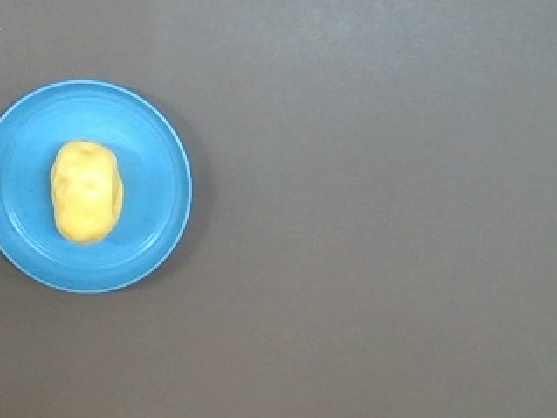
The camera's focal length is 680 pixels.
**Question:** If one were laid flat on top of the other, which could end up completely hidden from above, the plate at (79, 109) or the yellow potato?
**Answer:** The yellow potato.

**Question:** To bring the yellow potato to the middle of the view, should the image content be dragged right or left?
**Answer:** Right.

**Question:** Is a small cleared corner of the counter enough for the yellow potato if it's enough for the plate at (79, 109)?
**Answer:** Yes.

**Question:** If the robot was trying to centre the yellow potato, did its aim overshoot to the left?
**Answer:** No.

